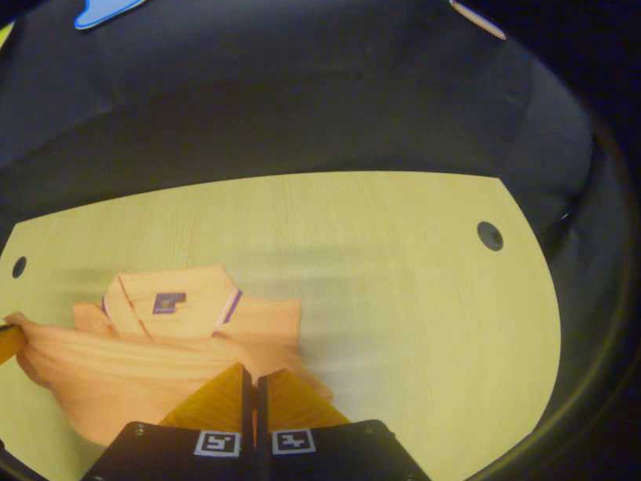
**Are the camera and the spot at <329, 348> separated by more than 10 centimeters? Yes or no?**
yes

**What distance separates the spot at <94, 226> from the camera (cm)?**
~31.0 centimeters

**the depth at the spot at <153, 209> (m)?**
~0.342 meters

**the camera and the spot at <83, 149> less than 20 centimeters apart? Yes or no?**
no

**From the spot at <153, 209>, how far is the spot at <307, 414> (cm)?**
~40.0 centimeters

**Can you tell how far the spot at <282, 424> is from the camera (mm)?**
~71 millimeters

